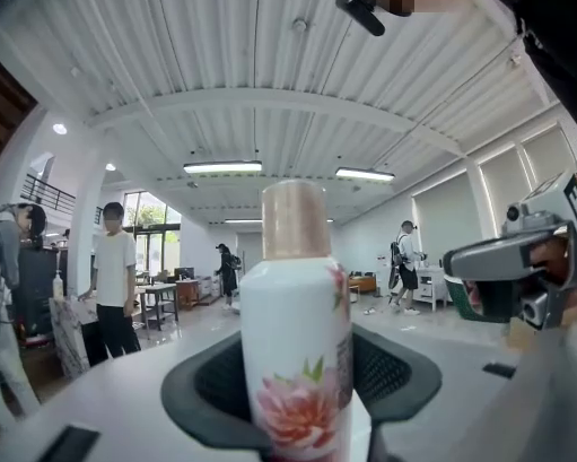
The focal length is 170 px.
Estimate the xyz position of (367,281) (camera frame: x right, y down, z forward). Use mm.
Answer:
(2397, 1540, 4697)

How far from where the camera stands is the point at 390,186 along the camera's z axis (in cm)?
395.5

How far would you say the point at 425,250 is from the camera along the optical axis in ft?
11.045

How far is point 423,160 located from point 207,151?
13.265 feet

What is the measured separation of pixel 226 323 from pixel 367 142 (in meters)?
4.119

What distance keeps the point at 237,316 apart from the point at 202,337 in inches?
46.17

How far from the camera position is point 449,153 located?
7.520ft

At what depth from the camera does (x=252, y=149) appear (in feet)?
8.597

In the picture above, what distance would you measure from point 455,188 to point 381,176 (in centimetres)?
176.2

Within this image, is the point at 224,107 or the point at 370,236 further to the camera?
the point at 370,236

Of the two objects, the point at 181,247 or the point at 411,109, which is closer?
the point at 411,109

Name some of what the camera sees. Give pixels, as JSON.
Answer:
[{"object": "bottle", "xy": [295, 352]}]

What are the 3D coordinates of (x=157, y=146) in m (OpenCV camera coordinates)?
(-2.017, -1.315, 2.177)

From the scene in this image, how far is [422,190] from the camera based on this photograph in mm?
3354

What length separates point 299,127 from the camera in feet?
7.191

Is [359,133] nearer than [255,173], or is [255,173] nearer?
[359,133]

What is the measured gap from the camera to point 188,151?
8.104 feet

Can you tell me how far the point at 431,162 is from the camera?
273.2 cm
